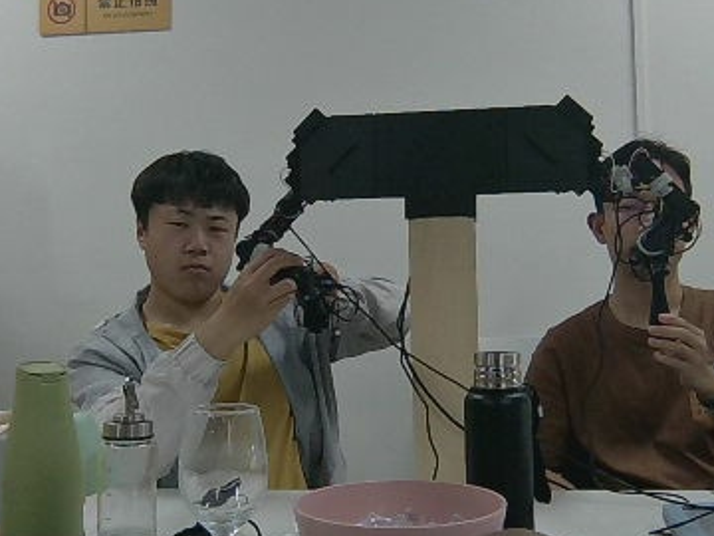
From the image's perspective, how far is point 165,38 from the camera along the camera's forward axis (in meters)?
2.676

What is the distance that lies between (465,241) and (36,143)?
5.924 feet

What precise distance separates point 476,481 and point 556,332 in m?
0.910

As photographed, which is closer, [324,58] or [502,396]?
[502,396]

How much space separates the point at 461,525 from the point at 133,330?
98.6 centimetres

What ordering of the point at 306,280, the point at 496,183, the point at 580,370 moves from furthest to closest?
the point at 580,370 → the point at 306,280 → the point at 496,183

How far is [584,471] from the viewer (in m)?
1.760

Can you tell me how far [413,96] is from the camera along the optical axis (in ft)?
8.583

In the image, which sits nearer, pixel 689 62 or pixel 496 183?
pixel 496 183

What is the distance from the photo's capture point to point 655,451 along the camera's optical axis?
1684mm

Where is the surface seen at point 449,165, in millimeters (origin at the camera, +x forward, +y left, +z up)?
(1292, -129, 143)

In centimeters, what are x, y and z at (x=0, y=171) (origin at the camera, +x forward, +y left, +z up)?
(269.4, 104.9, 28.4)

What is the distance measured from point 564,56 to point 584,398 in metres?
1.188

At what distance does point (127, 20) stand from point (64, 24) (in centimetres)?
19.3

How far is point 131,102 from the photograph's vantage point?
8.774ft

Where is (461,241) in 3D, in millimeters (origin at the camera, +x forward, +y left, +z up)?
(1290, -145, 37)

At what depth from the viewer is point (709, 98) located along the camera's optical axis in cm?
254.7

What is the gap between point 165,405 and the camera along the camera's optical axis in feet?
4.426

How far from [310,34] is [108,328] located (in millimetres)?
1308

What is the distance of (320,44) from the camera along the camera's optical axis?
2641 millimetres

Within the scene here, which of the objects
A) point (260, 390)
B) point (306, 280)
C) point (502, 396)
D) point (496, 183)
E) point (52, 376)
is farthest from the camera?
point (260, 390)

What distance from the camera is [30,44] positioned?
8.877ft

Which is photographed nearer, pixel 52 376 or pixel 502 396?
pixel 52 376
